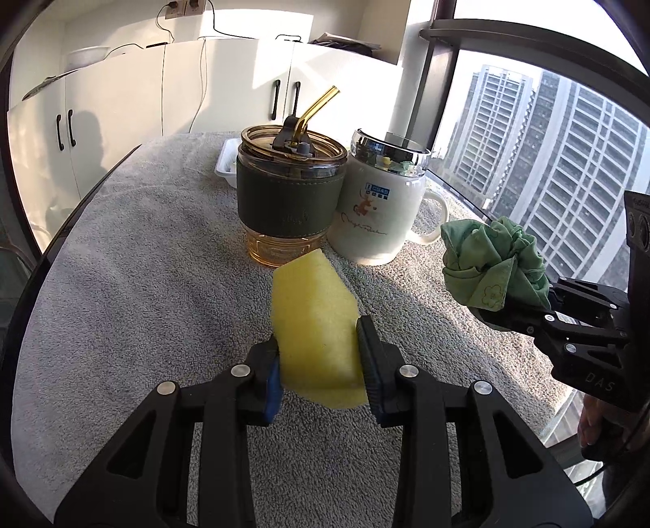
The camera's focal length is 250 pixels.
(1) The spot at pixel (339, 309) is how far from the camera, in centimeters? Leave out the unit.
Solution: 10.3
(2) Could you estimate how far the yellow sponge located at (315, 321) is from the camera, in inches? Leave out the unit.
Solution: 3.6
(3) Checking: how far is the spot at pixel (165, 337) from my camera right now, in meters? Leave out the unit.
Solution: 0.149
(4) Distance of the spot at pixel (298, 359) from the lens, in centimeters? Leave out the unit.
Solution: 8.6
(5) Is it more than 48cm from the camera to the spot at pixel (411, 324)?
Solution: Nope.
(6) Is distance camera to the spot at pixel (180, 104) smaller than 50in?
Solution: Yep.
